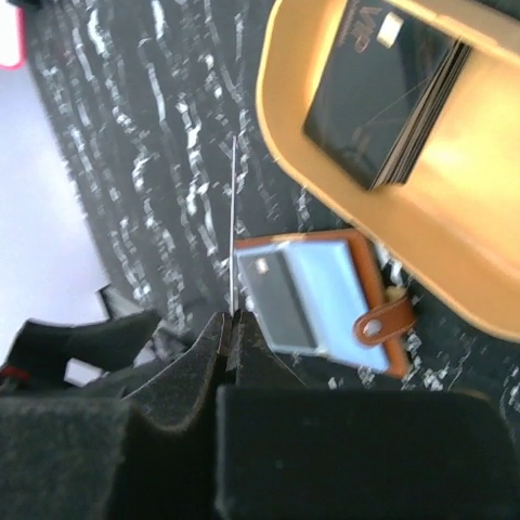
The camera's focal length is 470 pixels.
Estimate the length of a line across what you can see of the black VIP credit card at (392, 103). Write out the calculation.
Physical size ~ 6.0 cm
Endpoints: (323, 70), (434, 123)
Apparent size = sqrt((434 - 323)**2 + (123 - 70)**2) = 123 px
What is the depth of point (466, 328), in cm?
26.8
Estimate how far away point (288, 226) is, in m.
0.355
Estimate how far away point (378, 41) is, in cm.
20.7
